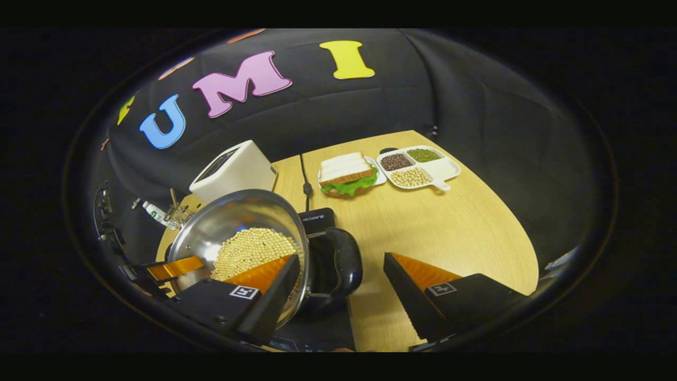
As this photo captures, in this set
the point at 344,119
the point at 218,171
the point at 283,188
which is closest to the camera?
the point at 218,171

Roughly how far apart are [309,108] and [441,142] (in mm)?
607

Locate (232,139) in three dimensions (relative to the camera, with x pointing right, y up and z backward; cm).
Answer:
(-42.7, 28.7, -47.5)

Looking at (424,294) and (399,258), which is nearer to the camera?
(424,294)

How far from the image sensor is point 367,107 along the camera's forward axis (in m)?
0.466

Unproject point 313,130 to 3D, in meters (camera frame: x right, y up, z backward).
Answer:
(-0.092, 0.302, -0.524)

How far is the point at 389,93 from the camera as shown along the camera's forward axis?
416 mm

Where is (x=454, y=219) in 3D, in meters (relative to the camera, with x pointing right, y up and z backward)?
(0.168, -0.027, -0.185)

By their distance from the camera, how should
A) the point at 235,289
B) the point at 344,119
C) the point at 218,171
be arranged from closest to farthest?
the point at 235,289, the point at 218,171, the point at 344,119

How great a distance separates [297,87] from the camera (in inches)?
14.50

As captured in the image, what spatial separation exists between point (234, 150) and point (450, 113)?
79.0cm

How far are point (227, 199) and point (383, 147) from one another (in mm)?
370

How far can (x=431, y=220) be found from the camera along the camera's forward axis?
19.8 centimetres

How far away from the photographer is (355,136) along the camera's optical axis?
564 mm

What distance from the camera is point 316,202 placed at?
291 millimetres

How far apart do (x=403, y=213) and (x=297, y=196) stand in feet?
0.673

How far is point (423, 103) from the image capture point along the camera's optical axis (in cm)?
44.2

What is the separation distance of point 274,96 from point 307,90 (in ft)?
0.374

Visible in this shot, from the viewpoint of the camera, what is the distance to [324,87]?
0.385m

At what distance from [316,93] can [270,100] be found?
0.527 ft

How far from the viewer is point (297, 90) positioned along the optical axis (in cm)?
37.9

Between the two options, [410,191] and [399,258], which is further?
[410,191]

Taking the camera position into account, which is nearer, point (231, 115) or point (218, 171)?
point (218, 171)
